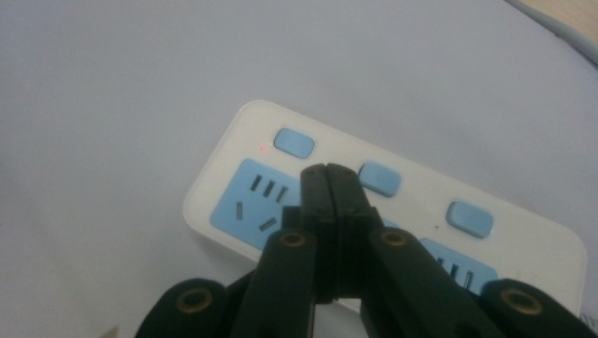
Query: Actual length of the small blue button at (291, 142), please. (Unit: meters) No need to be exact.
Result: 0.02 m
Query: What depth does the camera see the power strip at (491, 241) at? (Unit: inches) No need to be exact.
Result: 5 in
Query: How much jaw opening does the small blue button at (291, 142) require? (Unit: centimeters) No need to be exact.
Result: 1 cm
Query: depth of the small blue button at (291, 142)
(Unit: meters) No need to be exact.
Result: 0.15 m
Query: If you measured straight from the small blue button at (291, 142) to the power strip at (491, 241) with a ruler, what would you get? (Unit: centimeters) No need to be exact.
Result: 10 cm
